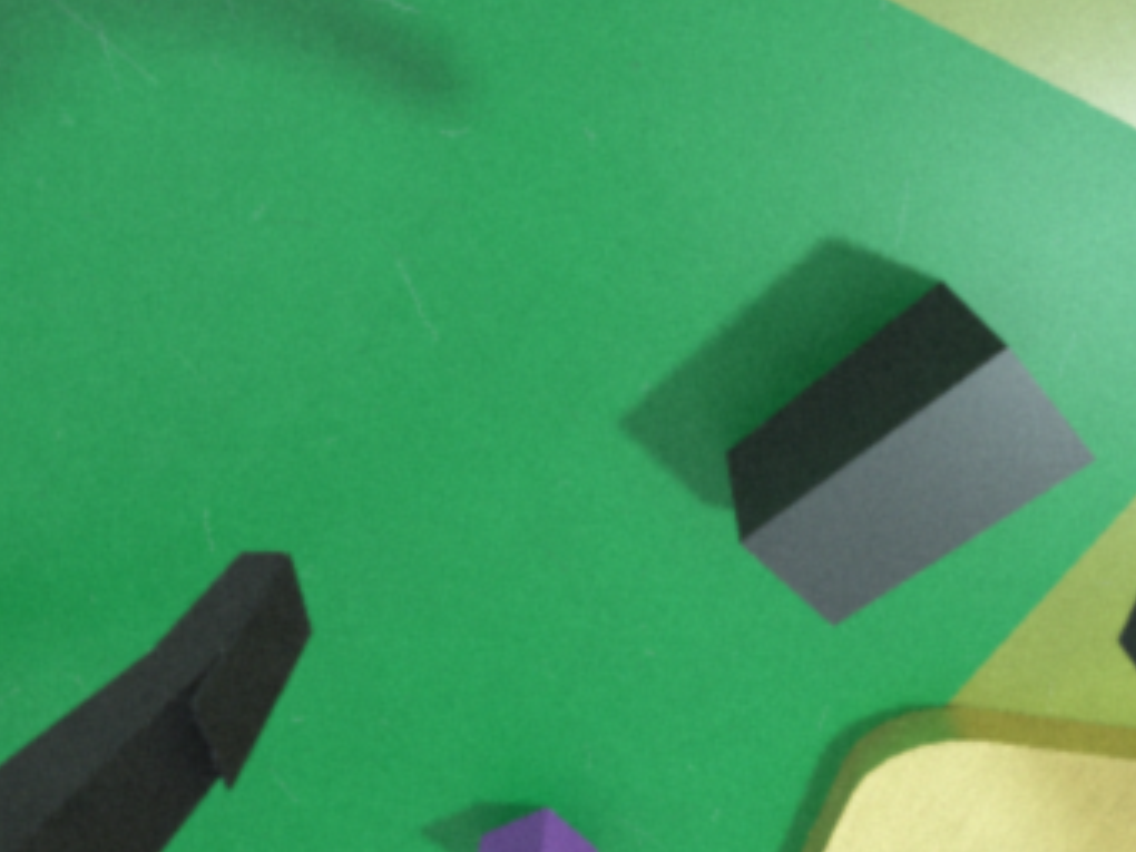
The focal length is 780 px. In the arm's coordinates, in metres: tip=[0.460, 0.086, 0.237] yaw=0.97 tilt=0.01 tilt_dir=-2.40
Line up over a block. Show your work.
Block: pixel (897, 459)
Spot straight below the gripper: (681, 252)
Gap right in the image ≈ 0.055 m
Gap up in the image ≈ -0.038 m
Image right, in the arm's axes = (cos(yaw), sin(yaw)) = (cos(0.97), sin(0.97)) = (0.565, 0.825)
Image up, in the arm's axes = (-sin(yaw), cos(yaw)) = (-0.825, 0.565)
Move = gap right × image right + gap up × image up = 0.055 × (0.565, 0.825) + (-0.038) × (-0.825, 0.565) = (0.062, 0.024) m
Target = tip + move = (0.460, 0.086) + (0.062, 0.024) = (0.522, 0.110) m
Length of the move = √(0.062² + 0.024²) = 0.066 m
Lined up before the move (within 0.02 m)? 0.066 ≥ 0.02, so no
